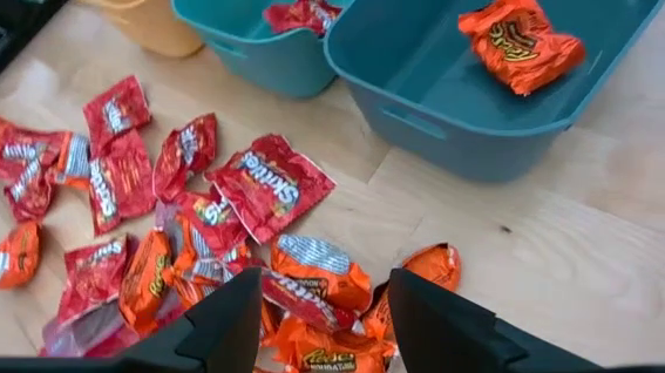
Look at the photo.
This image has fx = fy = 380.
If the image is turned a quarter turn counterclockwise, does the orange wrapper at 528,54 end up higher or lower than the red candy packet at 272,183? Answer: higher
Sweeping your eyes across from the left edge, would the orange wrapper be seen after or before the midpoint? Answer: after
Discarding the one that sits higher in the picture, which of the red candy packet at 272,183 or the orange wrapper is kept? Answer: the red candy packet
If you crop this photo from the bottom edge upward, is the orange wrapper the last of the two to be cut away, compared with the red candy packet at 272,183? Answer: yes
